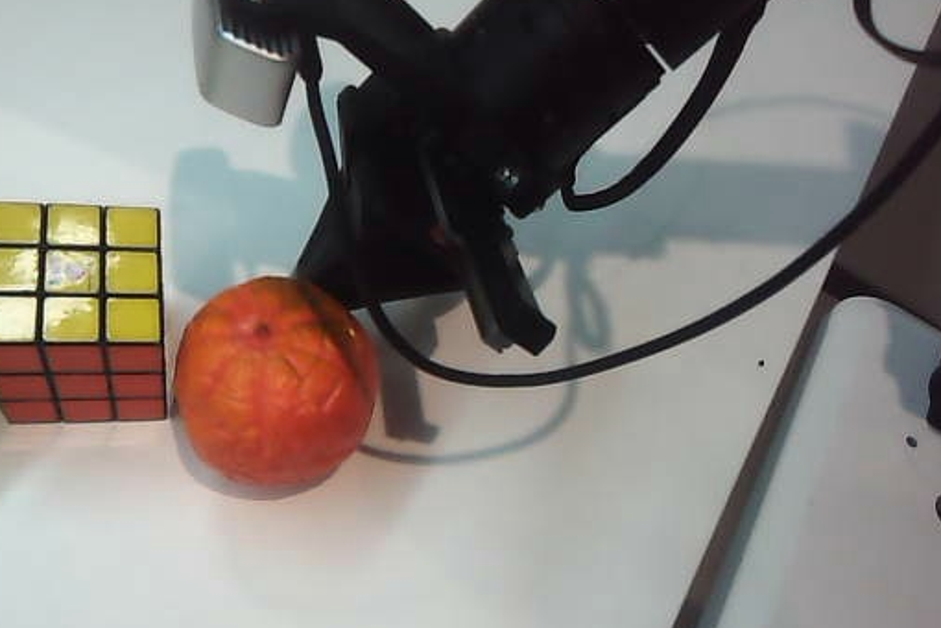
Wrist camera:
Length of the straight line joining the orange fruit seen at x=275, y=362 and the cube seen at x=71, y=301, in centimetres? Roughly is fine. Around 7 centimetres.
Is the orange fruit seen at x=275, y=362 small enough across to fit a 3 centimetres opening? No
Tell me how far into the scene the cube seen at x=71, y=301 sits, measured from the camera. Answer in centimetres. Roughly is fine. About 27 centimetres.
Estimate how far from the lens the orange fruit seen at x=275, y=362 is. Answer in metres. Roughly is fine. The depth is 0.26 metres.
